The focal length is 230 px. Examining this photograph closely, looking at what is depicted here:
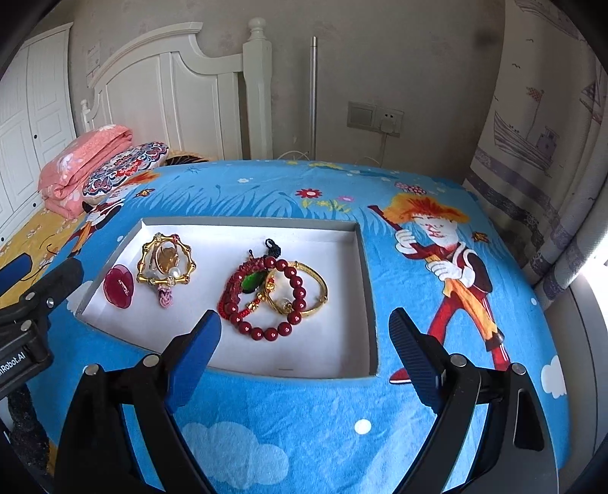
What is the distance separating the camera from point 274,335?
181 millimetres

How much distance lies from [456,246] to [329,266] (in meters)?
0.194

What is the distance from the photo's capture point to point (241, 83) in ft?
2.114

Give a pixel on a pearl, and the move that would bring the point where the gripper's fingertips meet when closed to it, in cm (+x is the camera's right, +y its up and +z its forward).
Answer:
(174, 271), offset (-14.0, 1.5, 9.0)

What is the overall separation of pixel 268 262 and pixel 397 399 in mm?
171

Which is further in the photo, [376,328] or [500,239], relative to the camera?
[500,239]

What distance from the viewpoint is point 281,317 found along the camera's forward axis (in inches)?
8.09

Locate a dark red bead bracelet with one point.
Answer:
[293,300]

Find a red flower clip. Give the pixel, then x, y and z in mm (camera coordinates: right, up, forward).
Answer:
[119, 286], at (-197, -37, 188)

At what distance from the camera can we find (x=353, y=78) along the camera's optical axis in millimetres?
574

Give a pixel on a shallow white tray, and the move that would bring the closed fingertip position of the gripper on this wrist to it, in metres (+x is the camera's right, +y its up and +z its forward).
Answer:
(353,243), offset (0.054, 0.045, 0.134)

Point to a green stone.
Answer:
[249,283]

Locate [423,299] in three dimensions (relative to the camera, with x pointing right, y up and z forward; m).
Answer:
(0.124, -0.051, 0.223)

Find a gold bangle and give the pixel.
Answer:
[317,293]

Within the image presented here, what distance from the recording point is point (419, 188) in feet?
1.347

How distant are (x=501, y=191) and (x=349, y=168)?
341 mm

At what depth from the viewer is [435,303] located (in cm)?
21.8

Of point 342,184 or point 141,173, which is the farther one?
point 141,173

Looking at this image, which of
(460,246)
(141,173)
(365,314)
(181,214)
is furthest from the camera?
(141,173)

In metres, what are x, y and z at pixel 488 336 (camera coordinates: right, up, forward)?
(0.196, -0.091, 0.182)

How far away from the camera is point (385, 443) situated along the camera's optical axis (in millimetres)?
123

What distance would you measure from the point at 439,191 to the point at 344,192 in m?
0.210

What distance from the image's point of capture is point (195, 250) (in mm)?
262
